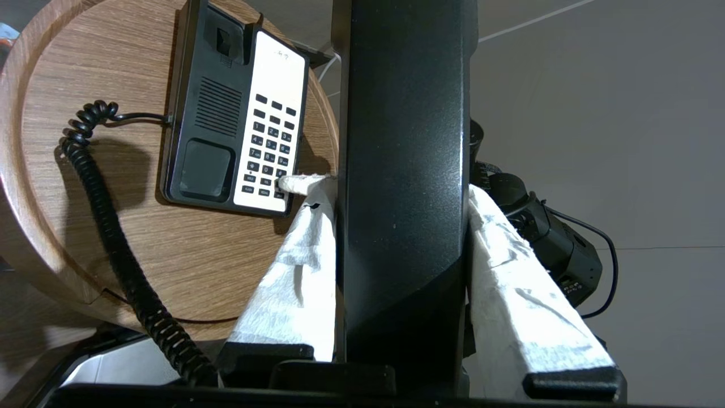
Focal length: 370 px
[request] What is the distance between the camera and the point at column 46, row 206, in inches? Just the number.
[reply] 12.2
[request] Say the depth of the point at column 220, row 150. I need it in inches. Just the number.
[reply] 16.0
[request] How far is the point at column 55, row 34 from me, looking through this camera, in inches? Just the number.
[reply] 12.8
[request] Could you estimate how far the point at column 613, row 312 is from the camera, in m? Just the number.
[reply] 0.721
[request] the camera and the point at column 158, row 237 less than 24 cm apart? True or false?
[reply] False.
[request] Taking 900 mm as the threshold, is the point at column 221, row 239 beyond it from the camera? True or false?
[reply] False.
